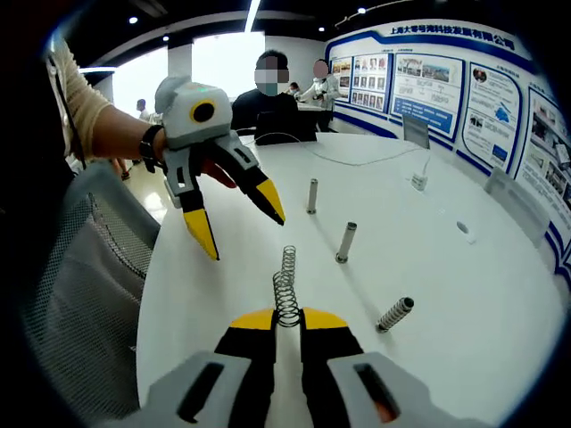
Q: What's the distance to the surface at (349, 126) from the camera position? Answer in a sentence.
A: Its depth is about 3351 mm.
Q: Need depth of the surface at (440, 181) from the camera. Answer in a sentence.
A: I'd say 474 mm.
Q: What depth would a depth sensor at the camera report for the surface at (254, 254)? Tell me briefly.
A: Roughly 237 mm.
Q: Less than 400 mm between the lens and the surface at (324, 156)?
A: No.
Q: Depth of the surface at (377, 127) from the viewer? Tell me briefly.
A: About 2576 mm from the camera.
Q: I want to know how far the surface at (271, 285) is from the camera. Tell me briefly.
A: Estimated at 202 mm.
Q: Please report the distance between the lens and the surface at (288, 201). Answer in a sentence.
A: The depth is 335 mm.
